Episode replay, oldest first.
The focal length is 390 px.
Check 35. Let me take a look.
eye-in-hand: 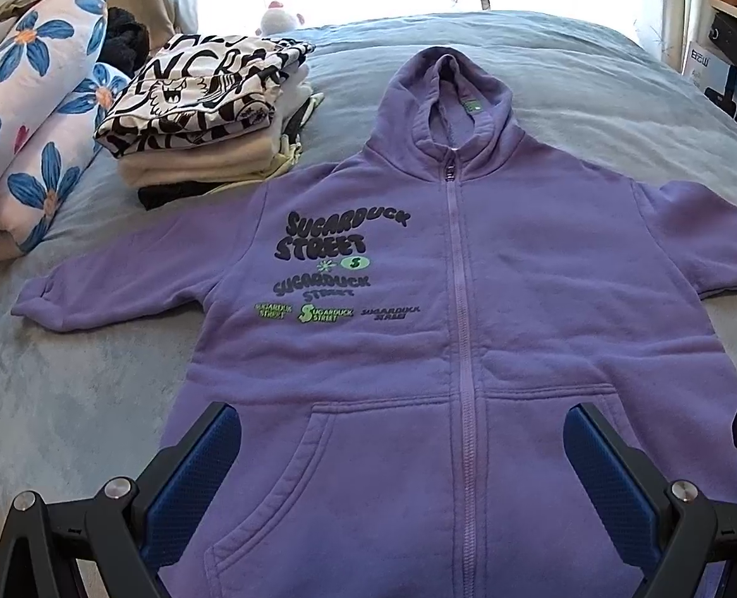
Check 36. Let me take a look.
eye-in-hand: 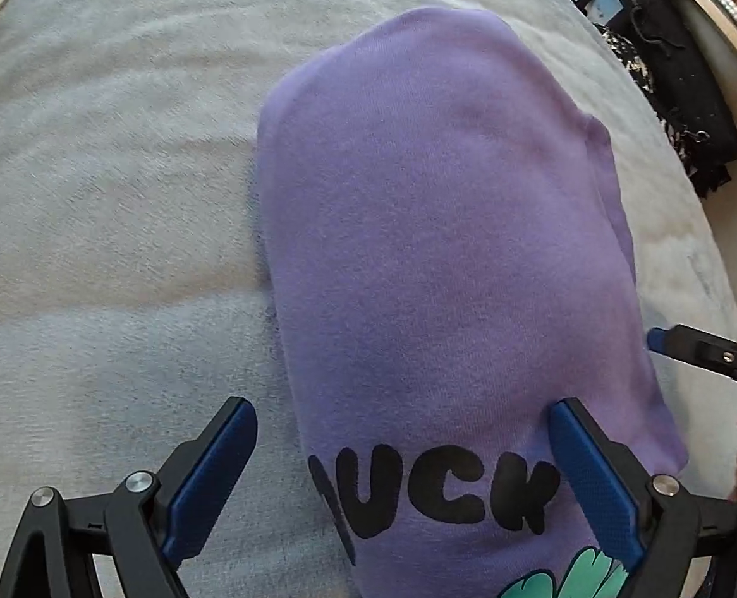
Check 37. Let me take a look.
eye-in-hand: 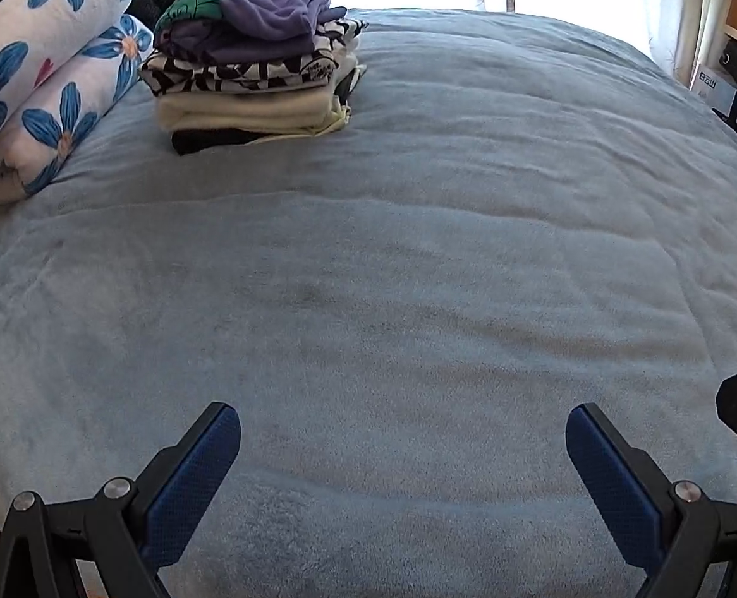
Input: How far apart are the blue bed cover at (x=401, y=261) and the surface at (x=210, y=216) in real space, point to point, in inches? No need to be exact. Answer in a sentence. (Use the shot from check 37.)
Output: In the real scene, the blue bed cover at (x=401, y=261) and the surface at (x=210, y=216) are separated by 8in, point to point.
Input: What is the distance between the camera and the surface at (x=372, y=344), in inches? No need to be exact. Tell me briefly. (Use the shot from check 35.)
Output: From the lens, the surface at (x=372, y=344) is about 12in away.
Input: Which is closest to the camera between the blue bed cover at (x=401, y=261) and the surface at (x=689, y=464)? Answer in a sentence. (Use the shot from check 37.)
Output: Looking at the blue bed cover at (x=401, y=261) and the surface at (x=689, y=464), the camera sits closer to the surface at (x=689, y=464).
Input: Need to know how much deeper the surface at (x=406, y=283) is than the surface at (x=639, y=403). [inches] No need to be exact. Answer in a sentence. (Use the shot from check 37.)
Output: Measured from the camera, the surface at (x=406, y=283) sits behind the surface at (x=639, y=403) by 4in.
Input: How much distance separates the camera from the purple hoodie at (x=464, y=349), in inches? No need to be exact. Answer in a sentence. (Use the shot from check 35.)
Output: From the lens, the purple hoodie at (x=464, y=349) is about 12in away.
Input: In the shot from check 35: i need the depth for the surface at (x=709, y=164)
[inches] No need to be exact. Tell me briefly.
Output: The surface at (x=709, y=164) lies at roughly 17in from the camera.
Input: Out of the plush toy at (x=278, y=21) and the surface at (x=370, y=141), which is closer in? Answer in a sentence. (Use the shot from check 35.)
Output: The plush toy at (x=278, y=21) and the surface at (x=370, y=141) differ in depth, and the closer of them is the surface at (x=370, y=141).
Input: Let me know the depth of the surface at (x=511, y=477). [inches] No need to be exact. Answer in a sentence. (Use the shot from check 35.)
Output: Along the camera's viewing axis, the surface at (x=511, y=477) is 9in out.
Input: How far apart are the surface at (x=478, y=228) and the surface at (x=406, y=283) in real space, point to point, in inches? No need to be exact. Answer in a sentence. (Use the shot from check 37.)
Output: The segment joining the surface at (x=478, y=228) and the surface at (x=406, y=283) has a length of 4in.
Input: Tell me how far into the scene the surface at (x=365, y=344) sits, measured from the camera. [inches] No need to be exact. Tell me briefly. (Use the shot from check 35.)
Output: The surface at (x=365, y=344) appears at a camera distance of 12in.
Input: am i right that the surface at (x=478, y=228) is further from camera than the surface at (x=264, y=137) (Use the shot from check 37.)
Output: no
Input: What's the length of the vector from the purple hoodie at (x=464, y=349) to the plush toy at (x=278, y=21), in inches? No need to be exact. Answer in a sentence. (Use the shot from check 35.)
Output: Measured in 3D, the distance from the purple hoodie at (x=464, y=349) to the plush toy at (x=278, y=21) is 53in.
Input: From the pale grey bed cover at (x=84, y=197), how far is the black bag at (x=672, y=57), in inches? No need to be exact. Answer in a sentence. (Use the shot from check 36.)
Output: Measured in 3D, the distance from the pale grey bed cover at (x=84, y=197) to the black bag at (x=672, y=57) is 43in.
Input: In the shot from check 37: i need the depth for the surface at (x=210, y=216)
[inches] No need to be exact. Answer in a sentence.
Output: The estimated depth of the surface at (x=210, y=216) from the camera is 15in.
